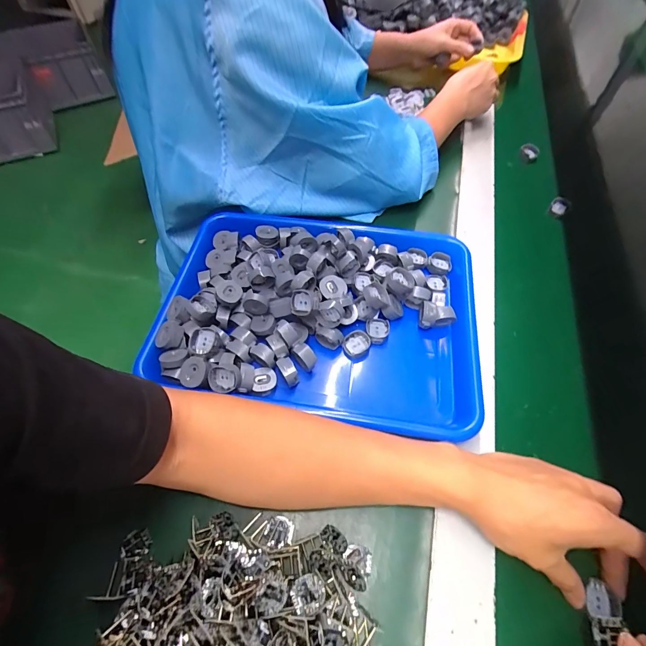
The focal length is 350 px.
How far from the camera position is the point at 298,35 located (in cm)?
35.8

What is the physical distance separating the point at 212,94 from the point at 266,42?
83 mm

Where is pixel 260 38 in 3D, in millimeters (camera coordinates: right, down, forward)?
(-60, -274, 337)

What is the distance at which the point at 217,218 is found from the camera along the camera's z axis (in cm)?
44.6

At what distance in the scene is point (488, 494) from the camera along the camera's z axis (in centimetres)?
25.9

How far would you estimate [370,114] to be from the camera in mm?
396

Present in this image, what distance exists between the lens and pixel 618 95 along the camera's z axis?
3.390ft

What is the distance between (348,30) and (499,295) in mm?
396

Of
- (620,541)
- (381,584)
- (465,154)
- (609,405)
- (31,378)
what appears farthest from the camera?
(609,405)

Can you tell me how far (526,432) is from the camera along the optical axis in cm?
34.3

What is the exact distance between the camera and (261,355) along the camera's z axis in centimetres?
34.8

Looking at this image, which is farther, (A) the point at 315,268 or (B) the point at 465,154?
(B) the point at 465,154

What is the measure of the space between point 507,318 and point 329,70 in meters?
0.34

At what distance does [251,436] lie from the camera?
0.875 ft

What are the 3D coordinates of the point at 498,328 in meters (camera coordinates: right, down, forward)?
(0.200, 0.006, 0.400)

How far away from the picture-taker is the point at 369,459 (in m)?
0.27

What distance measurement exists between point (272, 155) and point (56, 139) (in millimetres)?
1785

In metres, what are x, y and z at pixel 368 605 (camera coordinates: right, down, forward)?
(0.035, 0.220, 0.273)

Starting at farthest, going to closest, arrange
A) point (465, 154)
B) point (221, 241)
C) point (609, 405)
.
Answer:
point (609, 405) > point (465, 154) > point (221, 241)

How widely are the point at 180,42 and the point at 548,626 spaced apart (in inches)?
25.35

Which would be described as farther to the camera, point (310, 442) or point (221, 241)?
point (221, 241)

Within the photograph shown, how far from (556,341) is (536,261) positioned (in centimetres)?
11.8

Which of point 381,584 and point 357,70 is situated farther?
point 357,70
